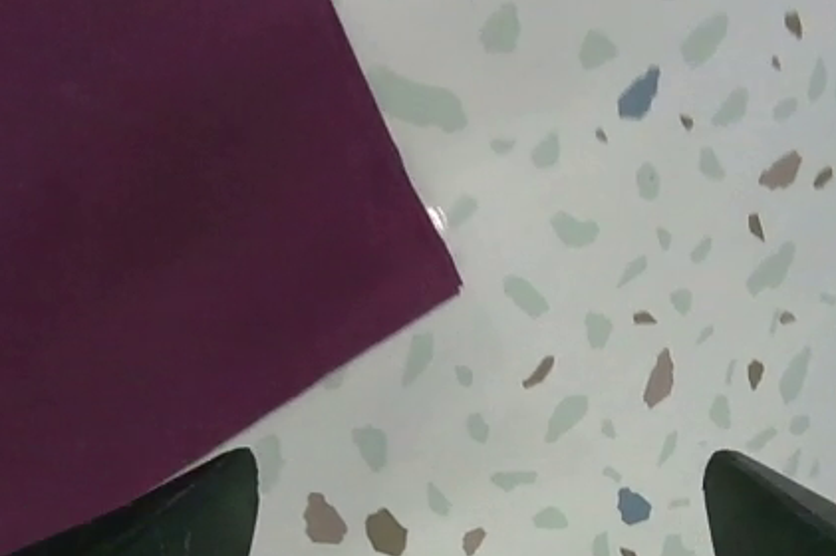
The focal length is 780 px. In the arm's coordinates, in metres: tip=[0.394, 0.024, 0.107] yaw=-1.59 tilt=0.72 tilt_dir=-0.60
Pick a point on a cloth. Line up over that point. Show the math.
Cloth: pixel (130, 215)
Going straight down, the gripper lands at: (341, 353)
Error right in the image ~ -0.054 m
Error up in the image ~ 0.043 m
Image right, in the arm's axes = (cos(yaw), sin(yaw)) = (cos(-1.59), sin(-1.59)) = (-0.019, -1.000)
Image up, in the arm's axes = (-sin(yaw), cos(yaw)) = (1.000, -0.019)
Move = error right * image right + error up * image up = -0.054 * (-0.019, -1.000) + 0.043 * (1.000, -0.019) = (0.044, 0.053) m
Target = tip + move = (0.394, 0.024) + (0.044, 0.053) = (0.438, 0.077) m
Length of the move = sqrt(0.044**2 + 0.053**2) = 0.069 m
Lined up already (within 0.02 m)? 0.069 >= 0.02, so no
